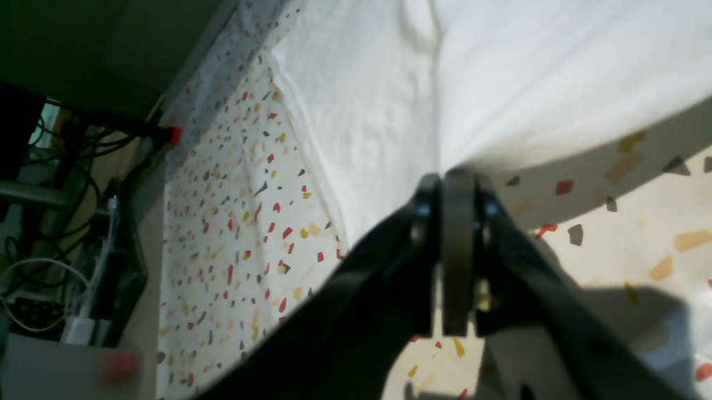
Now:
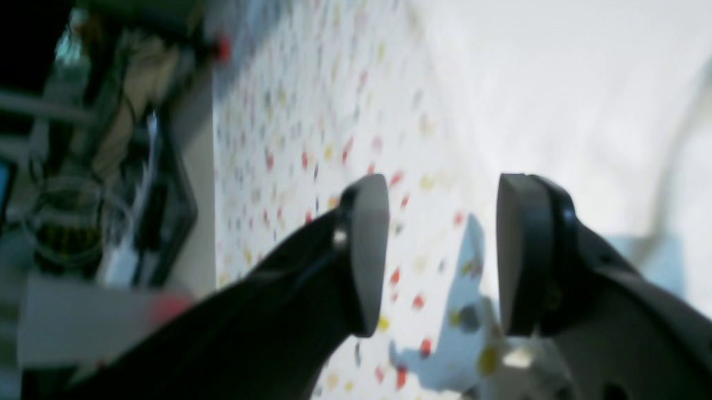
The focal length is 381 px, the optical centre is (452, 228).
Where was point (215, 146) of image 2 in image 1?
[165, 218]
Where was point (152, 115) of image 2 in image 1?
[113, 196]
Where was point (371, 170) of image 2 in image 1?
[272, 228]
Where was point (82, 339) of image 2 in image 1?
[38, 390]
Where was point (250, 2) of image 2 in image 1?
[197, 98]
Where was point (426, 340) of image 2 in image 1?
hidden
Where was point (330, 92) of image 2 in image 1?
[249, 170]
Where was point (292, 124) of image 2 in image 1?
[223, 196]
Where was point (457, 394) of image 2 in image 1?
hidden
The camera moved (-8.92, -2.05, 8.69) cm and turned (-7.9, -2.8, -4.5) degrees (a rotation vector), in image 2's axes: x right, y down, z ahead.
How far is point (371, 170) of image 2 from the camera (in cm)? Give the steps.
In image 1: (272, 228)
Lens distortion: small
With the camera's turn undone = (272, 228) rotated by (7.9, 2.8, 4.5) degrees = (295, 162)
Disparity in x = 295 - 371 = -76 px
Pixels from centre = 295 - 452 = -157 px
Depth = (focal length * move right - pixels from centre * move ahead) / disparity = (381 * (-8.92) - (-157) * 8.69) / (-76) = (-3398.52 - (-1364.33)) / (-76) = -2034.19 / (-76) = 26.8 cm
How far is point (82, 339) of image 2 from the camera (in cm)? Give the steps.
In image 1: (38, 390)
Lens distortion: too large to triangulate
Estimated depth ~ 33.2 cm
